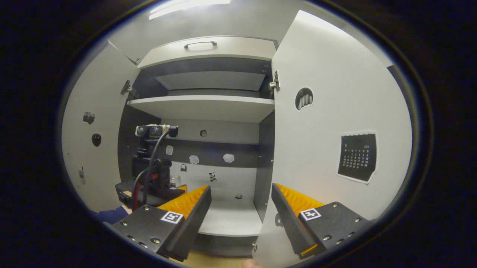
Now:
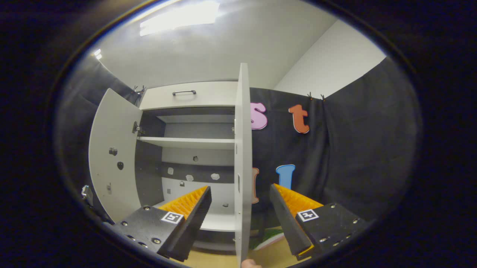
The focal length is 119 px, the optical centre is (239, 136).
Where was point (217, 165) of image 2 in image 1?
[233, 142]
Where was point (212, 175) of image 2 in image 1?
[225, 157]
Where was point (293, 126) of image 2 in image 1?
hidden
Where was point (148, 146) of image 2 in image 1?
[141, 115]
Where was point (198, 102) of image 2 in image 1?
[219, 52]
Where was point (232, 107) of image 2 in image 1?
[267, 61]
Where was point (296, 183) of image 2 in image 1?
hidden
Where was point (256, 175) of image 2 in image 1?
hidden
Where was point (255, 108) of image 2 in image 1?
hidden
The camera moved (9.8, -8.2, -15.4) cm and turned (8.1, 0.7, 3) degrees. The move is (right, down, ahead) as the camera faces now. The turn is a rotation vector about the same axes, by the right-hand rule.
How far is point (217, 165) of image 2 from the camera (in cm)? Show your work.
In image 1: (233, 142)
Lens distortion: too large to triangulate
Estimated depth ≈ 70.0 cm
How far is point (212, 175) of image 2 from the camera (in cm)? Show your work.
In image 1: (225, 157)
Lens distortion: too large to triangulate
Estimated depth ≈ 68.1 cm
